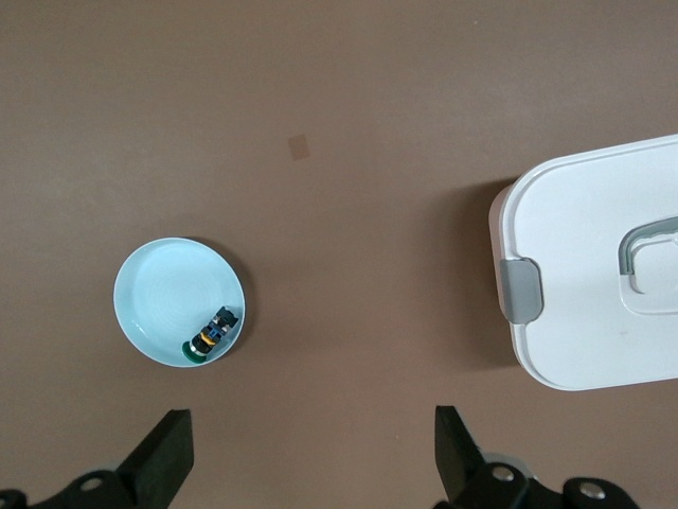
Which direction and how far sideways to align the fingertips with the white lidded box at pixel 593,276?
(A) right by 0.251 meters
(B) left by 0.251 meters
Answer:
A
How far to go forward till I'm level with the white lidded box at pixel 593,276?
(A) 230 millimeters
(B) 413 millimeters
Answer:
A
